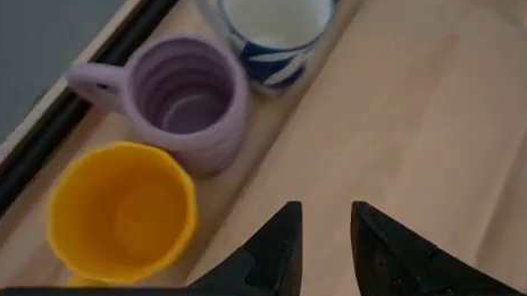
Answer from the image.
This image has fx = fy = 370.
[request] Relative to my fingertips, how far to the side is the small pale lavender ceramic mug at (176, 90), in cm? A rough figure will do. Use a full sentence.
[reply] In the left-right direction, the small pale lavender ceramic mug at (176, 90) is displaced from the claw by 11 cm to the left.
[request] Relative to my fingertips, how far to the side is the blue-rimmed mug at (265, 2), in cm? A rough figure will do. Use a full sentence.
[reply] In the left-right direction, the blue-rimmed mug at (265, 2) is displaced from the claw by 3 cm to the left.
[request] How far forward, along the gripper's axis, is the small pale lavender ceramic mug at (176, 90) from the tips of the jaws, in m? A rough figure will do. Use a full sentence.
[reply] The fingertips would come level with the small pale lavender ceramic mug at (176, 90) after a forward move of 0.21 m.
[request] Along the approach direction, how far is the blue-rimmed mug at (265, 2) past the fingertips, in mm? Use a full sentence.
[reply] The approach-axis offset between the TCP and the blue-rimmed mug at (265, 2) is 184 mm.
